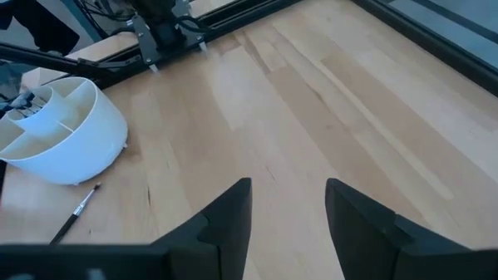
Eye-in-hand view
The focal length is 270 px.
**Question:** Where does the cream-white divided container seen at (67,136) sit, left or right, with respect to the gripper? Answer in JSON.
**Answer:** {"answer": "left"}

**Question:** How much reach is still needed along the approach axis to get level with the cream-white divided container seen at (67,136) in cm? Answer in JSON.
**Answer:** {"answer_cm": 25}

